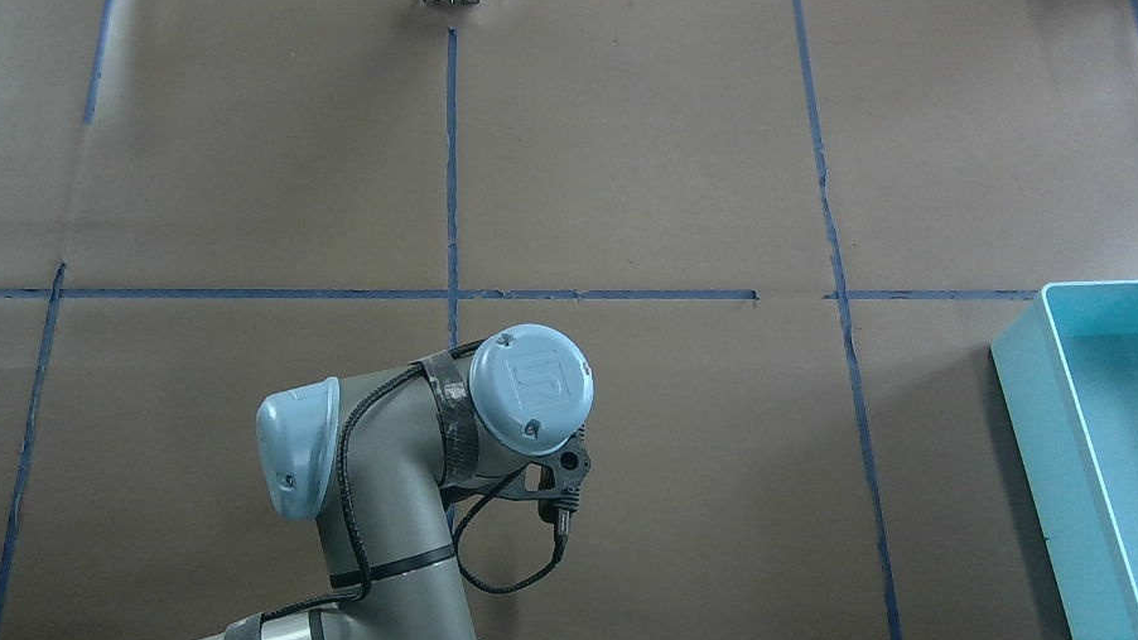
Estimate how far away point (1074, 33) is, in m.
1.023
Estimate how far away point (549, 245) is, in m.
0.924
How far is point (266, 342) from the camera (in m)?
0.882
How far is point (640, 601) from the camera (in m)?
0.791
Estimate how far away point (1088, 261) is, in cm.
91.3
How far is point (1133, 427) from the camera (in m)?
0.850
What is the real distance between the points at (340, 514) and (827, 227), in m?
0.673
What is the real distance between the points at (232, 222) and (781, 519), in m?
0.625
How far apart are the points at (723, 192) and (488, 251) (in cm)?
26.1
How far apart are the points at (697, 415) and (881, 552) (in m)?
0.205
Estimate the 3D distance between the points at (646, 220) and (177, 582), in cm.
58.9
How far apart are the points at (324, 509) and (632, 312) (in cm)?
48.7
